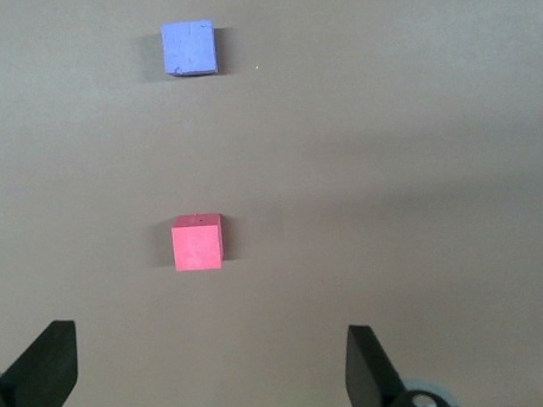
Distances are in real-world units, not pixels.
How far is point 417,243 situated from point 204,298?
1.037 feet

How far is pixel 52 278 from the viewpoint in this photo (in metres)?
0.646

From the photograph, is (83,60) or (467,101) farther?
(467,101)

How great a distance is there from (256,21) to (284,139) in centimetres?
15.9

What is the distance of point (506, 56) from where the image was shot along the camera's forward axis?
24.52 inches

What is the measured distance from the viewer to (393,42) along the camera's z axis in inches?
23.92

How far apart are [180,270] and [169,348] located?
0.508 feet

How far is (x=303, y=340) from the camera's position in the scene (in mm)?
694

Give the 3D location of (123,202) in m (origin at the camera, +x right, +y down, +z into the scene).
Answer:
(-0.207, -0.001, 0.629)

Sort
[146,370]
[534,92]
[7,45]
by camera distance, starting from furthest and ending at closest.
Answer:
[146,370]
[534,92]
[7,45]

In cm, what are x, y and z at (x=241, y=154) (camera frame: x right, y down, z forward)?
(-4.1, -6.8, 62.6)

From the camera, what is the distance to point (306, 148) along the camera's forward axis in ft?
2.070

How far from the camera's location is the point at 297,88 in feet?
2.007

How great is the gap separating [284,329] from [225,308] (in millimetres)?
93

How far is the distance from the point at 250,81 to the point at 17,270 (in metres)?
0.427

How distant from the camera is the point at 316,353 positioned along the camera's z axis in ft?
2.296

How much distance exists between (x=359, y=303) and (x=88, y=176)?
1.402 feet

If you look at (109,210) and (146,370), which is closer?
(109,210)

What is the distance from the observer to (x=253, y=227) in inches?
25.61

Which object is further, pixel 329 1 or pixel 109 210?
pixel 109 210

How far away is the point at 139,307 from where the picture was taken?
0.665 metres

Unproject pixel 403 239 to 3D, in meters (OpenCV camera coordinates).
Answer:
(0.188, 0.051, 0.670)

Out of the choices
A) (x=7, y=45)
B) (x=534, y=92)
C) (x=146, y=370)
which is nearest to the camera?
(x=7, y=45)
